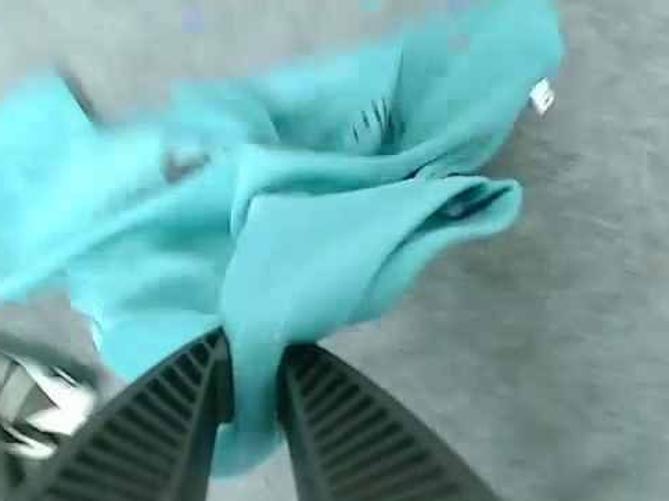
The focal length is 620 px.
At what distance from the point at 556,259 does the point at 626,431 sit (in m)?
0.083

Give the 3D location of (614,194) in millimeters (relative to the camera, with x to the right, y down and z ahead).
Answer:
(135, -27, 314)

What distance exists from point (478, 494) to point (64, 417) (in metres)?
0.275

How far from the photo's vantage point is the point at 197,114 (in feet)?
1.072

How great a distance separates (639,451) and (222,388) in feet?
0.802

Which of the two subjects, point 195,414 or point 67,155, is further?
point 67,155

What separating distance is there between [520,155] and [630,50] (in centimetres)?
7.7

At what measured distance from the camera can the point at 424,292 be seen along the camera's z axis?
1.040 ft

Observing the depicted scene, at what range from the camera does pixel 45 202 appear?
33.3cm

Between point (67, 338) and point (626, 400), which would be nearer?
point (626, 400)

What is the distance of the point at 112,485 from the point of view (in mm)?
84

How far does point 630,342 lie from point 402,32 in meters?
0.192

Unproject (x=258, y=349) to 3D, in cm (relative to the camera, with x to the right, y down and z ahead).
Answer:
(-1.5, 2.0, 12.4)

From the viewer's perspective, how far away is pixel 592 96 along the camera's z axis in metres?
0.322

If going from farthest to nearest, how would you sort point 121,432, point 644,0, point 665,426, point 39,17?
1. point 39,17
2. point 644,0
3. point 665,426
4. point 121,432

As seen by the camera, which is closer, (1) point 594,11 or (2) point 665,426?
(2) point 665,426

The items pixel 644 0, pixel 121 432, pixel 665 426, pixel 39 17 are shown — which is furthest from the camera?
pixel 39 17

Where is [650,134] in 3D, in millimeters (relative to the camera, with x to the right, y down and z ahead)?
(153, -57, 316)

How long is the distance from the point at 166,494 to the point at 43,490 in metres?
0.016

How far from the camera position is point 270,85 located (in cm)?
31.7

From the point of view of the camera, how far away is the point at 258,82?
33.3 cm

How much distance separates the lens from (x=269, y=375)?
4.94 inches

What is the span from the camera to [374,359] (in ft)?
1.030
